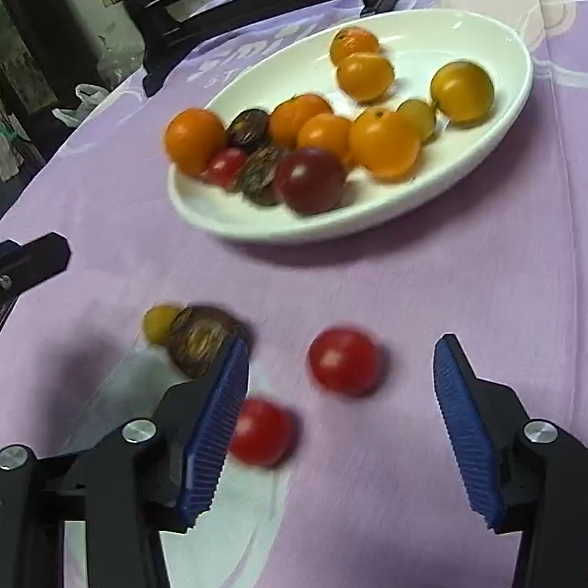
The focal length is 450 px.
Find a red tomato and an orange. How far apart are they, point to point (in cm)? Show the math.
Red tomato: pixel (341, 358), depth ≈ 16.7 cm
Orange: pixel (195, 136), depth ≈ 28.2 cm
Offset across the image ≈ 14.7 cm
Depth offset = 28.2 − 16.7 = 11.5 cm
Straight-line distance = √(offset across the image² + depth offset²) = √(14.7² + 11.5²) = 18.7 cm
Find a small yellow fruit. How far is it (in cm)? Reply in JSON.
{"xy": [158, 318], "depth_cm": 22.4}
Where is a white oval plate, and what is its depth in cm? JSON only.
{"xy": [419, 41], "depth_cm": 33.9}
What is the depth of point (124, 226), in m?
0.344
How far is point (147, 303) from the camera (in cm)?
26.9
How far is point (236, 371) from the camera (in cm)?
10.6
